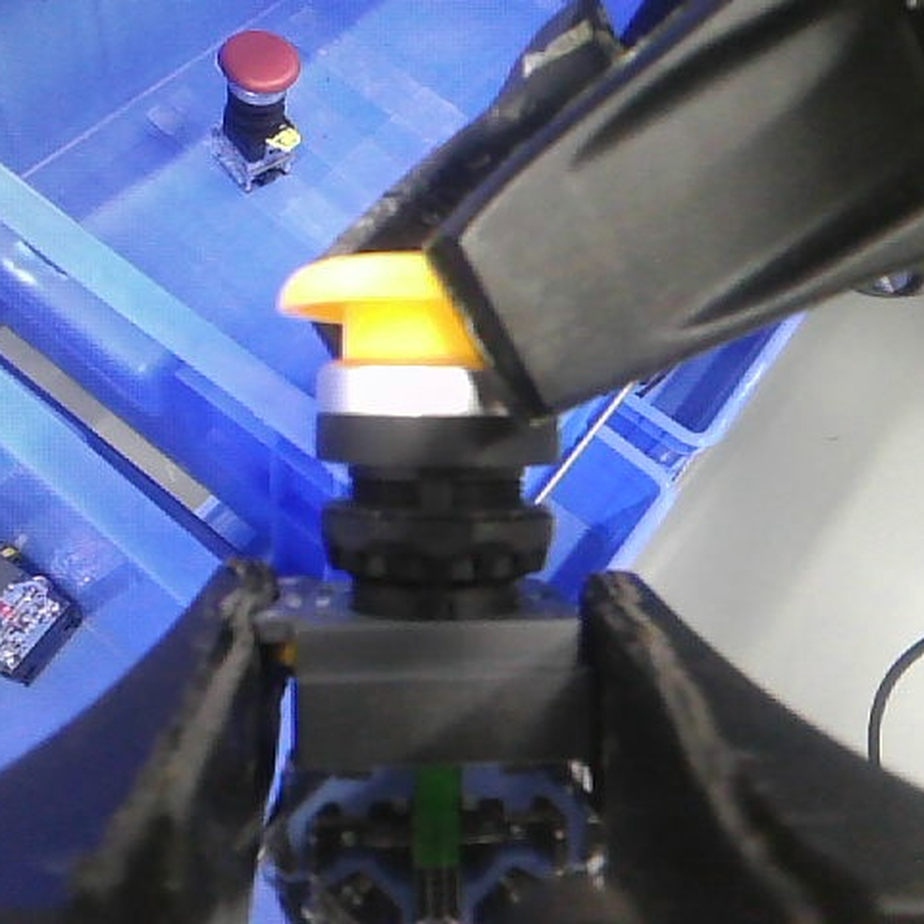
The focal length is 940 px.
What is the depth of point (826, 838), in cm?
6.3
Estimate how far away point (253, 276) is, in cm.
48.5
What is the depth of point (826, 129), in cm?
9.1
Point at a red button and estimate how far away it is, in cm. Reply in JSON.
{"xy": [260, 62], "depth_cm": 46.5}
